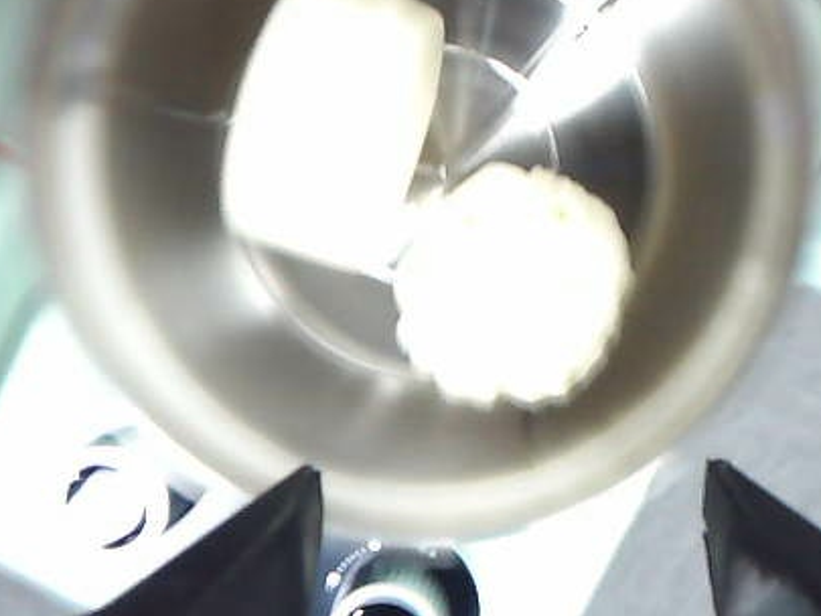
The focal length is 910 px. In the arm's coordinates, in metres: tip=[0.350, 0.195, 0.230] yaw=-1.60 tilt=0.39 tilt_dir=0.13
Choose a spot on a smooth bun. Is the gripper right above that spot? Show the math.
Smooth bun: at (329, 118)
Going straight down, the gripper lands at: (533, 416)
Gap right in the image ~ -0.043 m
Gap up in the image ~ 0.062 m
Image right, in the arm's axes = (cos(yaw), sin(yaw)) = (cos(-1.60), sin(-1.60)) = (-0.029, -1.000)
Image up, in the arm's axes = (-sin(yaw), cos(yaw)) = (1.000, -0.029)
Move = gap right * image right + gap up * image up = -0.043 * (-0.029, -1.000) + 0.062 * (1.000, -0.029) = (0.063, 0.041) m
New position = tip + move = (0.350, 0.195) + (0.063, 0.041) = (0.413, 0.236) m
Length of the move = sqrt(0.063**2 + 0.041**2) = 0.075 m
Lined up (within 0.02 m)? 0.075 >= 0.02, so no
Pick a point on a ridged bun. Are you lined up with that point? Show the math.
Ridged bun: at (513, 284)
Going straight down, the gripper lands at: (533, 416)
Gap right in the image ~ -0.005 m
Gap up in the image ~ 0.028 m
Image right, in the arm's axes = (cos(yaw), sin(yaw)) = (cos(-1.60), sin(-1.60)) = (-0.029, -1.000)
Image up, in the arm's axes = (-sin(yaw), cos(yaw)) = (1.000, -0.029)
Move = gap right * image right + gap up * image up = -0.005 * (-0.029, -1.000) + 0.028 * (1.000, -0.029) = (0.028, 0.004) m
New position = tip + move = (0.350, 0.195) + (0.028, 0.004) = (0.378, 0.199) m
Length of the move = sqrt(0.028**2 + 0.004**2) = 0.028 m
Lined up (within 0.02 m)? 0.028 >= 0.02, so no
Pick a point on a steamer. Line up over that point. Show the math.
Steamer: at (696, 357)
Going straight down, the gripper lands at: (533, 416)
Gap right in the image ~ 0.033 m
Gap up in the image ~ 0.014 m
Image right, in the arm's axes = (cos(yaw), sin(yaw)) = (cos(-1.60), sin(-1.60)) = (-0.029, -1.000)
Image up, in the arm's axes = (-sin(yaw), cos(yaw)) = (1.000, -0.029)
Move = gap right * image right + gap up * image up = 0.033 * (-0.029, -1.000) + 0.014 * (1.000, -0.029) = (0.013, -0.033) m
New position = tip + move = (0.350, 0.195) + (0.013, -0.033) = (0.363, 0.162) m
Length of the move = sqrt(0.013**2 + (-0.033)**2) = 0.035 m
Already lined up (within 0.02 m)? 0.035 >= 0.02, so no
